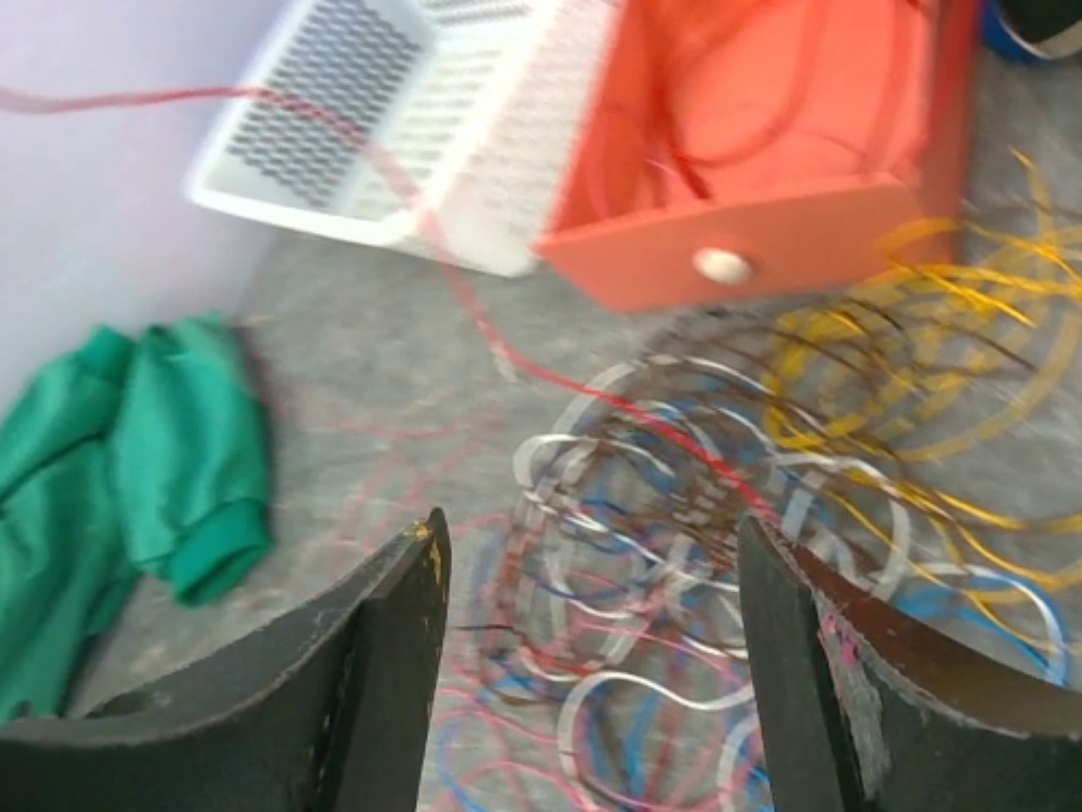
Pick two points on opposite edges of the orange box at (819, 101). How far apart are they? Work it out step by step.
Real span ≈ 18.9 cm
Endpoints: (594, 101), (971, 101)
Apparent span = 971 − 594 = 377 px
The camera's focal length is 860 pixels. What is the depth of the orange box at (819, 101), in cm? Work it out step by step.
Distance from the camera = focal length × real span / apparent span = 860 × 18.9 / 377 = 43.1 cm
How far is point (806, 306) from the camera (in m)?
0.381
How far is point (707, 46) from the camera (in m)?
0.499
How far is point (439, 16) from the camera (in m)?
0.694
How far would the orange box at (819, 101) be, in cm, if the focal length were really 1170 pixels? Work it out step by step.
Distance from the camera = focal length × real span / apparent span = 1170 × 18.9 / 377 = 58.7 cm
